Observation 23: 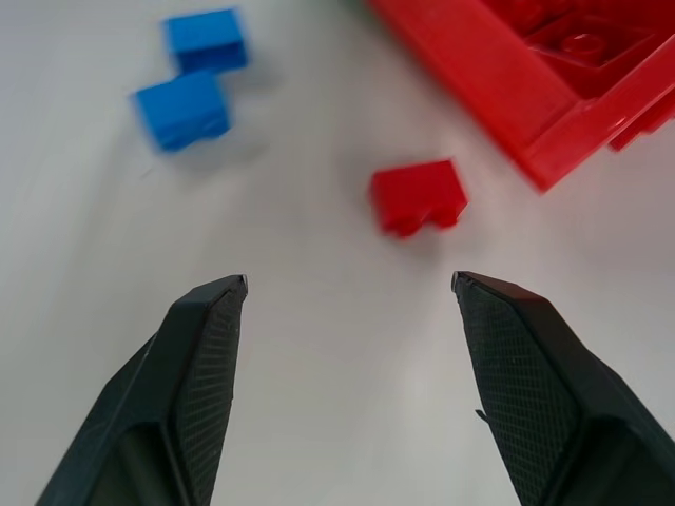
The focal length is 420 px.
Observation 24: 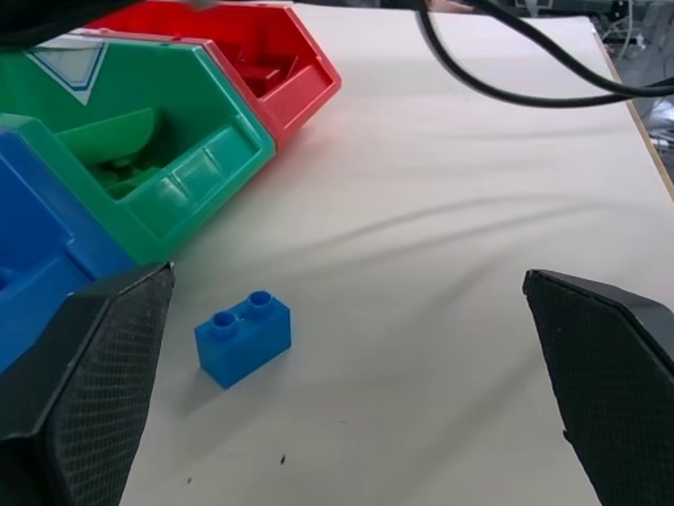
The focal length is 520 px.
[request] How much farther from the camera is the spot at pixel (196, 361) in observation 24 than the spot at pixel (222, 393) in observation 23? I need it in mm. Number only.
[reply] 109
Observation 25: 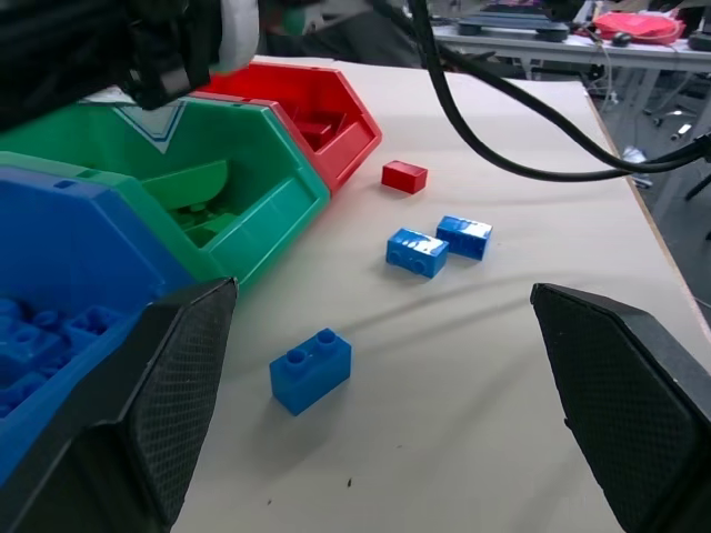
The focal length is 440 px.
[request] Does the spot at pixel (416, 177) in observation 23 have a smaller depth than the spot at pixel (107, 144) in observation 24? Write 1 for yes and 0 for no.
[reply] 1
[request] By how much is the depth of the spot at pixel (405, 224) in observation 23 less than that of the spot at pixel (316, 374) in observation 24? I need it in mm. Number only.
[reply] 29
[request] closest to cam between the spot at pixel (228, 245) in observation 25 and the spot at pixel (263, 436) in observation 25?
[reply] spot at pixel (263, 436) in observation 25
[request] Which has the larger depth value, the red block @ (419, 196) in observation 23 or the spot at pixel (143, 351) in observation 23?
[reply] red block @ (419, 196) in observation 23
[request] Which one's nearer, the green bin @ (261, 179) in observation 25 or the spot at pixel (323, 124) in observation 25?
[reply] green bin @ (261, 179) in observation 25
